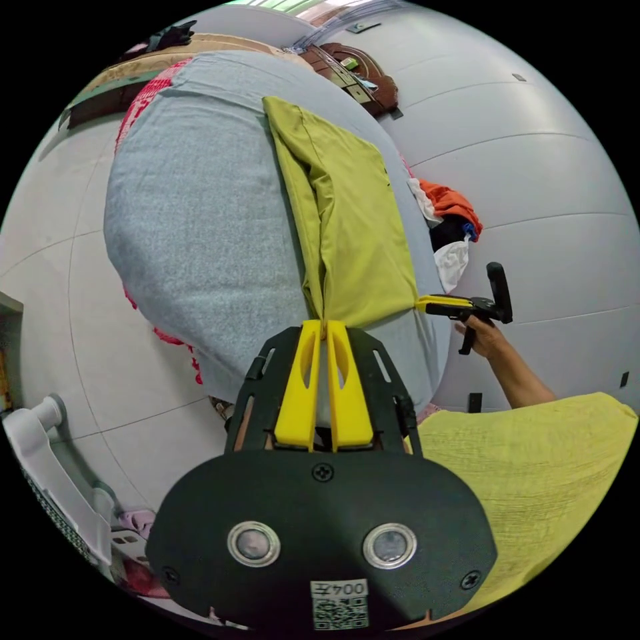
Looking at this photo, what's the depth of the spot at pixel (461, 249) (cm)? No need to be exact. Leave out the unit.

83

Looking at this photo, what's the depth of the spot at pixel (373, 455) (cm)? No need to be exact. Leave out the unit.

5

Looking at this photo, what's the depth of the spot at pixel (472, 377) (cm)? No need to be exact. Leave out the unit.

141

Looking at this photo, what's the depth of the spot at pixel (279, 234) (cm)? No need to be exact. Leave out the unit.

22

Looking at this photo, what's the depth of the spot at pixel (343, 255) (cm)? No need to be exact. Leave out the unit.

28

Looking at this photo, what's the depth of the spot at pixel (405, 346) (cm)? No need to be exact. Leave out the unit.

46

